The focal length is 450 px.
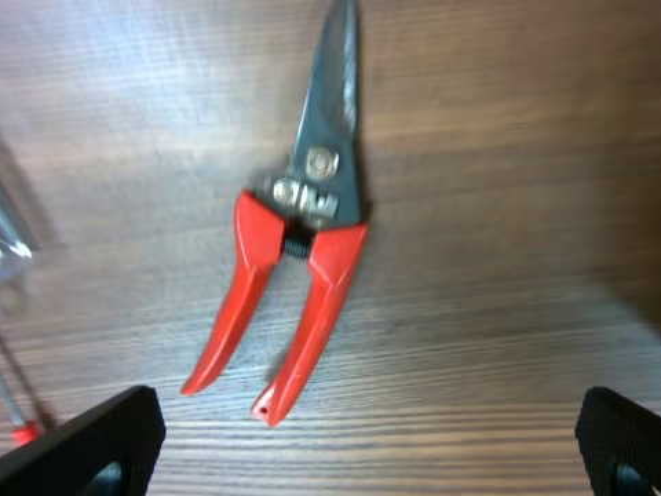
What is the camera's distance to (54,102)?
17.7 centimetres

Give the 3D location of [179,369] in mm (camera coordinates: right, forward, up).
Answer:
(-68, 211, -56)

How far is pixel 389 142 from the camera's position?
16.7cm

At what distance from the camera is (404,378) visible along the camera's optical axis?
20.0cm

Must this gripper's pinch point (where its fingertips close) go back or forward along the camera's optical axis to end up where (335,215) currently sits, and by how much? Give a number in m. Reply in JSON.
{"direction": "forward", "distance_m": 0.072}

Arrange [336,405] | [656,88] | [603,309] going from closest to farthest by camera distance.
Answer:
[656,88] < [603,309] < [336,405]

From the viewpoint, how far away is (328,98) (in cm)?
15.6

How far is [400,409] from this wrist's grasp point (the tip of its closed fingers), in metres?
0.121

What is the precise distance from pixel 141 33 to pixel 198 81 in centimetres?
2.5

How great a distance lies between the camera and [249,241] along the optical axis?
171 mm

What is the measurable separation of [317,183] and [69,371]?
0.497 feet

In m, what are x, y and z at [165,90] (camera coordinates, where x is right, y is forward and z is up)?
(-0.060, 0.170, 0.058)

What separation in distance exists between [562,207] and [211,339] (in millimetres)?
150

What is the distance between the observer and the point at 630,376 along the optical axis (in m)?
0.187

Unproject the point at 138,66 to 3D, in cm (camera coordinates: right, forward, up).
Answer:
(-6.9, 16.9, 6.6)

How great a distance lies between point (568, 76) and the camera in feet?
0.497

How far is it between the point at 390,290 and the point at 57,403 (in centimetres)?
17.0

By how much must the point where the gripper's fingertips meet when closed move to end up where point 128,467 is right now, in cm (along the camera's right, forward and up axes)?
(-4.6, -0.8, -0.7)

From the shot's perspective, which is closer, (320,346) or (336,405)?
(320,346)

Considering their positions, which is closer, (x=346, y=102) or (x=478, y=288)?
(x=346, y=102)

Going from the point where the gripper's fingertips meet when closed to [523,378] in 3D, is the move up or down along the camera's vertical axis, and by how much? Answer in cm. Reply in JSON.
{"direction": "down", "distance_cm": 2.5}

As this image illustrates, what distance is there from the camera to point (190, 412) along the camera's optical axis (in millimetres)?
219

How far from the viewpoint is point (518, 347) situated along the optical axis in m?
0.188

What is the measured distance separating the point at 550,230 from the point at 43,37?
0.202m

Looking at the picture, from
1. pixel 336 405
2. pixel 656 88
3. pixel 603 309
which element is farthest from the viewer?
pixel 336 405

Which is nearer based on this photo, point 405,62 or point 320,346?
point 405,62

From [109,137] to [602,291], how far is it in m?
0.206
